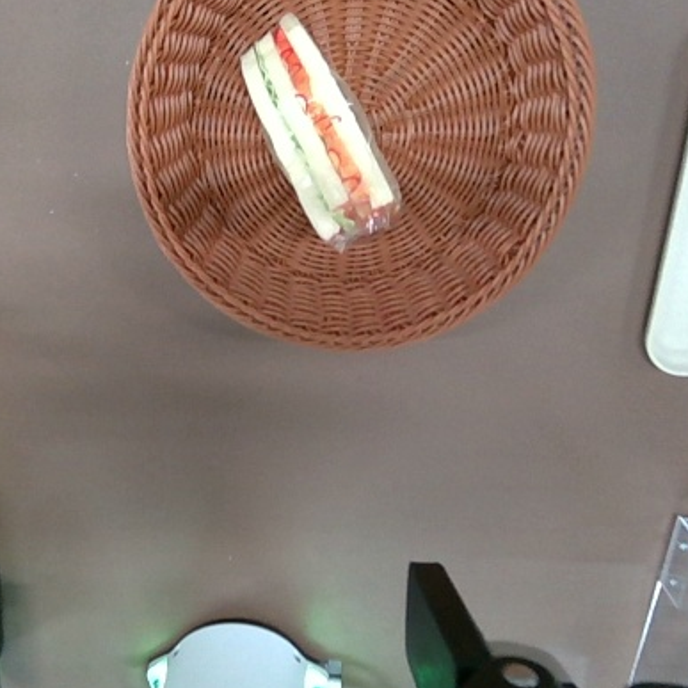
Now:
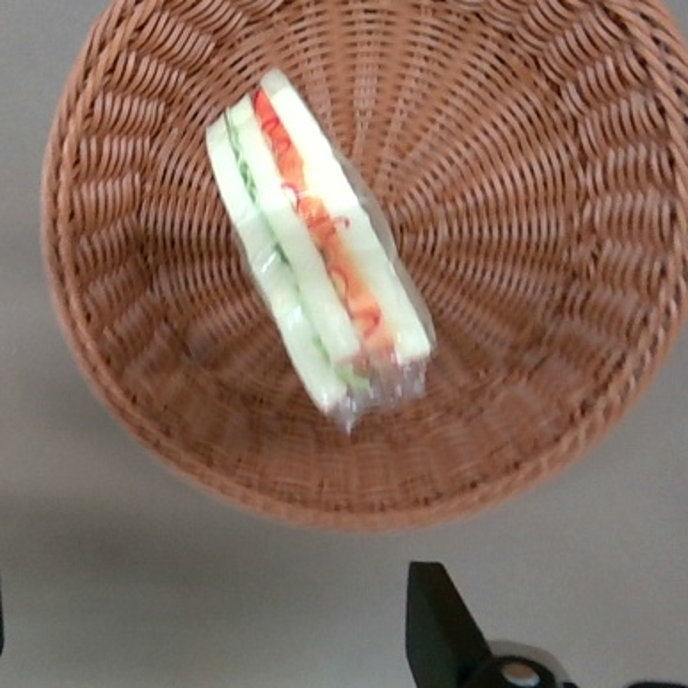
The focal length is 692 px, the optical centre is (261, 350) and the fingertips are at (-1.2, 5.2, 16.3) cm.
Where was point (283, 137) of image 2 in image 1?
[296, 62]
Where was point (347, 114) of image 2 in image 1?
[341, 44]
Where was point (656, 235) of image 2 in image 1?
[558, 127]
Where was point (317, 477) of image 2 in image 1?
[322, 313]
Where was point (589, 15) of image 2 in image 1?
out of view
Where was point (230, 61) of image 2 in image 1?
[256, 7]
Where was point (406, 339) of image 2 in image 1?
[377, 192]
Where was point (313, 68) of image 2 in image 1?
[316, 11]
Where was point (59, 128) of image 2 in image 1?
[140, 58]
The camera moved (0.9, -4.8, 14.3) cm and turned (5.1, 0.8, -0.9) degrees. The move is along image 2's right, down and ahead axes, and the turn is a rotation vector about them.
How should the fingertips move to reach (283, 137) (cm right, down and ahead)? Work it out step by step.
In image 1: (296, 62)
Lens distortion: small
With the camera's turn undone = (296, 62) rotated by (-5.1, -0.8, 0.9) degrees = (289, 133)
Parallax in x = 289 − 283 = 6 px, too small to triangulate
Depth by eye ≈ 28.7 cm
Right of the camera = (x − centre x) × depth / focal length = (283 − 261) × 28.7 / 692 = 0.9 cm
Down from the camera = (y − centre y) × depth / focal length = (137 − 350) × 28.7 / 692 = -8.8 cm
Offset = (right, down, depth) − fingertips = (0.9, -8.8, 28.7) − (-1.2, 5.2, 16.3) = (2.1, -14.0, 12.4) cm
If I closed now, would that point be between the fingertips? no
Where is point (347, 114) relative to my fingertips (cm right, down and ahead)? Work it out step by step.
In image 1: (341, 44)
Lens distortion: small, but the shift is too small to rely on once the turn is undone
Depth by eye ≈ 32.8 cm
Right of the camera = (x − centre x) × depth / focal length = (347 − 261) × 32.8 / 692 = 4.1 cm
Down from the camera = (y − centre y) × depth / focal length = (114 − 350) × 32.8 / 692 = -11.2 cm
Offset = (right, down, depth) − fingertips = (4.1, -11.2, 32.8) − (-1.2, 5.2, 16.3) = (5.3, -16.4, 16.5) cm
If I closed now, would that point be between the fingertips? no
